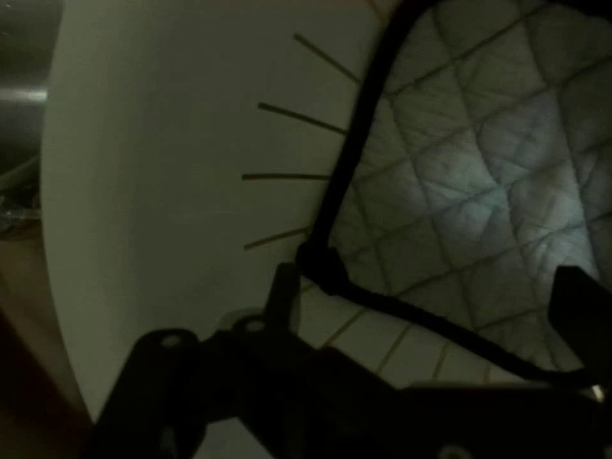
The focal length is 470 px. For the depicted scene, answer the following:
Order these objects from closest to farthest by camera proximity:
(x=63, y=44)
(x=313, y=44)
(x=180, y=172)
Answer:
(x=63, y=44) < (x=180, y=172) < (x=313, y=44)

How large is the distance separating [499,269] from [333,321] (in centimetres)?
8.2

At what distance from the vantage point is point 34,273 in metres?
0.35

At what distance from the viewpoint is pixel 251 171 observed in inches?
7.32

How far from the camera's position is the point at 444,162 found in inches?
8.34

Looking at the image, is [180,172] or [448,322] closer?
[180,172]

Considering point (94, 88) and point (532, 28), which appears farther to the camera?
point (532, 28)

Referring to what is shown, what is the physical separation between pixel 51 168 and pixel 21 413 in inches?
10.63

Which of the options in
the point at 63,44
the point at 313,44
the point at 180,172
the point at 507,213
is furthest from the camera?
the point at 507,213

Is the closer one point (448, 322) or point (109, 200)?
point (109, 200)

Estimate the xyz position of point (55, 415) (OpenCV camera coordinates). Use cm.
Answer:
(-17.8, 13.4, 34.7)

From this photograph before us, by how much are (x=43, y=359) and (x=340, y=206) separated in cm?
26.8

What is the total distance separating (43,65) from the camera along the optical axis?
261 mm

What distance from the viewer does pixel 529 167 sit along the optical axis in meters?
0.20

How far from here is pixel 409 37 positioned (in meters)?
0.20

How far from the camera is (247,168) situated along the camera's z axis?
183 millimetres

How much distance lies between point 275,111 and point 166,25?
5.8cm

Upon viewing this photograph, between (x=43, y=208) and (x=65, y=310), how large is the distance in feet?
0.09

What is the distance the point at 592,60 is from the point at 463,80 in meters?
0.05

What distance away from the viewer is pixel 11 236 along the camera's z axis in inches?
13.21

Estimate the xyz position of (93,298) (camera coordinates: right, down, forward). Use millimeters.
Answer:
(-61, 20, 138)

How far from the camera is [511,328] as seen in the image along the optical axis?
21.7 cm

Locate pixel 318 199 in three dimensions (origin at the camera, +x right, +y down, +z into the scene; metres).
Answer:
(0.006, -0.014, 0.228)
